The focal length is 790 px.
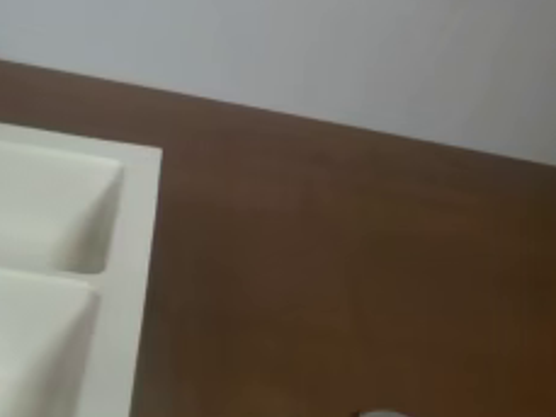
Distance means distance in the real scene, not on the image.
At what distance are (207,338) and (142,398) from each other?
0.178ft

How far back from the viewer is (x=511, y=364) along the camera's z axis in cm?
42.1

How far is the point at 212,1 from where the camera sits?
1.924 feet

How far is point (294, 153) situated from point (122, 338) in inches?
12.07

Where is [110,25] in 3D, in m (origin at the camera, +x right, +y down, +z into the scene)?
(-0.129, -0.140, 0.592)

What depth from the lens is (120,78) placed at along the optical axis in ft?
2.014

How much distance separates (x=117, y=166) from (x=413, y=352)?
179 millimetres

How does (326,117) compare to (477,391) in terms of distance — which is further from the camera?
(326,117)

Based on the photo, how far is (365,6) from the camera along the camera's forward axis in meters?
0.593

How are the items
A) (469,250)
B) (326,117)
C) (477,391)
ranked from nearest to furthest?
1. (477,391)
2. (469,250)
3. (326,117)

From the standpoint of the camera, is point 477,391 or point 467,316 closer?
point 477,391

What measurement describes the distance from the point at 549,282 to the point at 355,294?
0.462ft

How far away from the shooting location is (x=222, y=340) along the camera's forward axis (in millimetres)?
383

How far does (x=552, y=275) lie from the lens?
1.687ft

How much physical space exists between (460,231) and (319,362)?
188mm

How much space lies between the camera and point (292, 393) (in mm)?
363

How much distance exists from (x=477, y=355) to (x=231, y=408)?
0.476 feet

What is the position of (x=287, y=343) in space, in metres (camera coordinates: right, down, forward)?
(0.004, 0.066, 0.393)

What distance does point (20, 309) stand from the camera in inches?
12.39

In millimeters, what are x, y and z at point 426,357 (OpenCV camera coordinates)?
(75, 76, 410)

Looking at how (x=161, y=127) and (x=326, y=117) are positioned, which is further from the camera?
(x=326, y=117)

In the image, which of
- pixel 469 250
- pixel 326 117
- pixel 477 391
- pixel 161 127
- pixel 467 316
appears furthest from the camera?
pixel 326 117

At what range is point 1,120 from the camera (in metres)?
0.519
